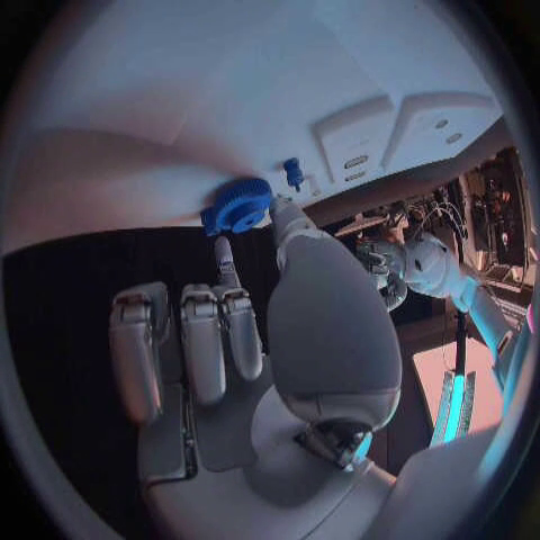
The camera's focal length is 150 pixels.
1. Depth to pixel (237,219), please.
5.3 inches
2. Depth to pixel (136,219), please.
4.1 inches
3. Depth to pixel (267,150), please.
3.5 inches
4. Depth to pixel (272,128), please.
2.8 inches
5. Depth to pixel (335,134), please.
3.0 inches
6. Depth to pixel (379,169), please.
5.4 inches
